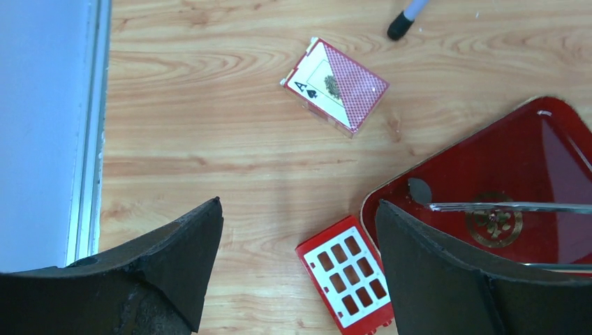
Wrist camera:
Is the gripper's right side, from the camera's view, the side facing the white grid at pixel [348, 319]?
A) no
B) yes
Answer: B
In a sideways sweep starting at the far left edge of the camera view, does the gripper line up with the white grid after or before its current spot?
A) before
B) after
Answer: B
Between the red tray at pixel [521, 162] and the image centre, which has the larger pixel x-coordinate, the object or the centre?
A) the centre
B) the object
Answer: B
